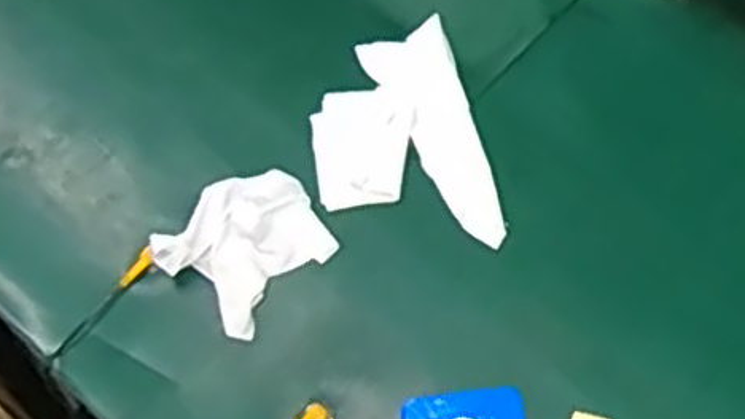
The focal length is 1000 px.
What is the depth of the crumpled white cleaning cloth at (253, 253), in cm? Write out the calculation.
Edges: (278, 171), (173, 278)
Physical size ≈ 11.9 cm
Size in pixels = √((278 - 173)² + (278 - 171)²) = 150 px
Depth = focal length · physical size / size in pixels = 1000 · 11.9 / 150 = 79.3 cm
